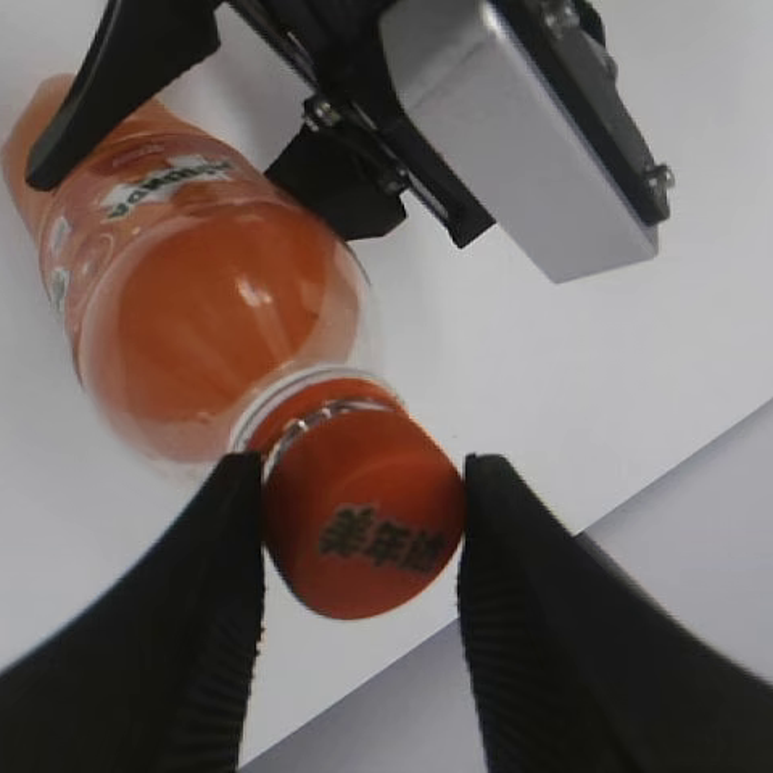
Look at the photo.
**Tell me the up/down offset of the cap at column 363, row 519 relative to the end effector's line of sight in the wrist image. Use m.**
0.010 m up relative to the gripper axis.

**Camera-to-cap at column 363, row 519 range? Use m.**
That's 0.105 m.

